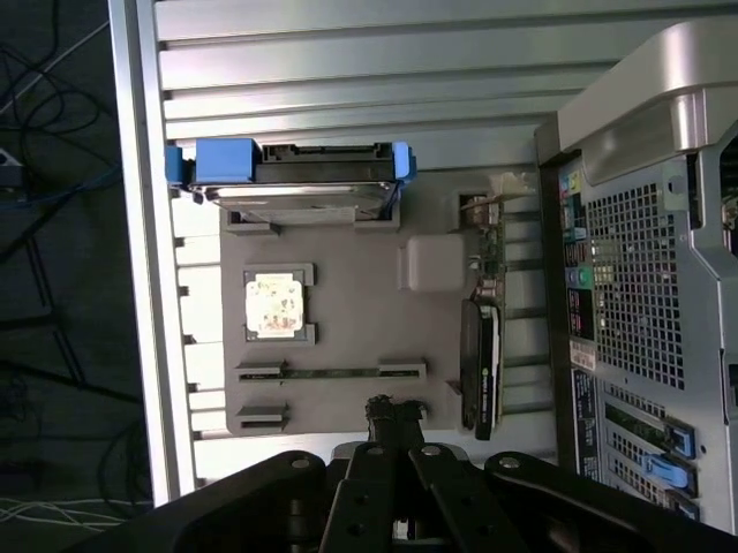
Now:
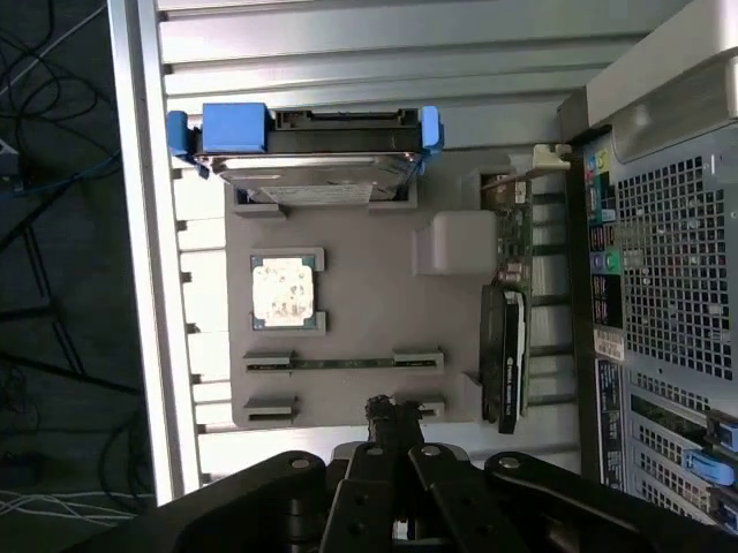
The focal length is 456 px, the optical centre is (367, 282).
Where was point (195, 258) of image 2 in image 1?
[192, 273]
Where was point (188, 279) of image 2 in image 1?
[185, 292]
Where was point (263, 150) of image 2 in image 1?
[251, 180]
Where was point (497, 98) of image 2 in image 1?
[477, 122]
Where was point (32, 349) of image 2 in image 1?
[34, 357]
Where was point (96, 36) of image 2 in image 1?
[99, 51]
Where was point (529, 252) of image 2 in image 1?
[503, 270]
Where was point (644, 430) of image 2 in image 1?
[616, 436]
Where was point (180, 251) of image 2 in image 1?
[178, 266]
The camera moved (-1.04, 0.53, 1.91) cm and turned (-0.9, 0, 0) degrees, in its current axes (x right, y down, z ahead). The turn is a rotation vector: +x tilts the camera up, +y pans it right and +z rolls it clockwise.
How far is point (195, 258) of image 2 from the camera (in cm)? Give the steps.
In image 1: (192, 273)
Lens distortion: small
With the camera's turn undone = (192, 273) rotated by (0.9, 0, 0) degrees = (192, 266)
Disparity in y = 266 - 258 = 8 px, too small to triangulate
Estimated depth ≈ 35.0 cm
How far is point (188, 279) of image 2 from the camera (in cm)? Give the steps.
In image 1: (185, 292)
Lens distortion: small
With the camera's turn undone = (185, 292) rotated by (0.9, 0, 0) degrees = (185, 285)
Disparity in y = 285 - 279 = 6 px, too small to triangulate
Estimated depth ≈ 35.2 cm
